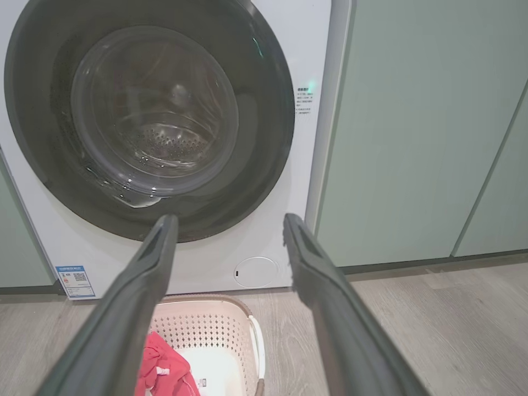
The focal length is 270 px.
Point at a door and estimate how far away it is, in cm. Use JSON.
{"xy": [268, 110], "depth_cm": 46.3}
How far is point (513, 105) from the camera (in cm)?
55.2
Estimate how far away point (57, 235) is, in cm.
59.2
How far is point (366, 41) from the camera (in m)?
0.459
